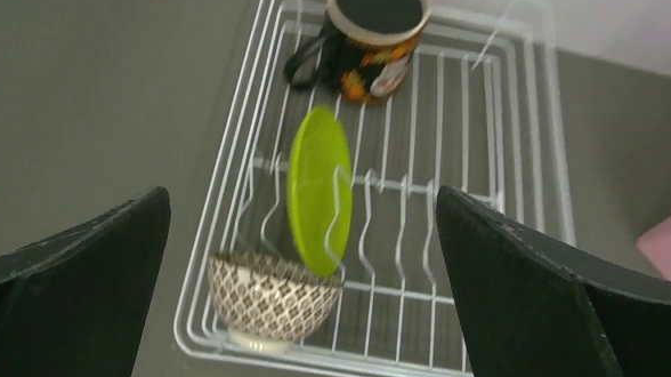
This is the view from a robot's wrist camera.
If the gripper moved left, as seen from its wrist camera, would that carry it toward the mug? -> No.
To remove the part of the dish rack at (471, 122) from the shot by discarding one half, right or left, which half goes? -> Right.
